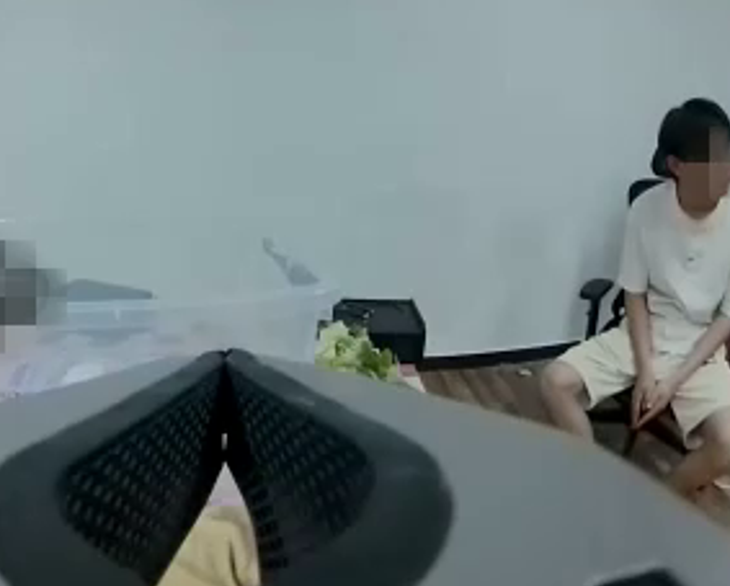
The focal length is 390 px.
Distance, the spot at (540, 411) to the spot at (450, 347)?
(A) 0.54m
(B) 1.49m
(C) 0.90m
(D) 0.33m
A

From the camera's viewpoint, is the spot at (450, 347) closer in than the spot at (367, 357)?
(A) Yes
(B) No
B

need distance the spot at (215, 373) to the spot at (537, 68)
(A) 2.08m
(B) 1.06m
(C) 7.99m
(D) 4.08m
A

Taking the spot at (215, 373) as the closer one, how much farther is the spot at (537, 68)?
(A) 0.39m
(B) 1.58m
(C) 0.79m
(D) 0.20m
B

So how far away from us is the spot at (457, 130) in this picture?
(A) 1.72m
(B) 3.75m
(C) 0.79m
A

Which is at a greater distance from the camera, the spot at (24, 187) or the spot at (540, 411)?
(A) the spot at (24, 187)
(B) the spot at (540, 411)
B

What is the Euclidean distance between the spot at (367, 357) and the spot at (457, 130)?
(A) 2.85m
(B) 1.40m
B

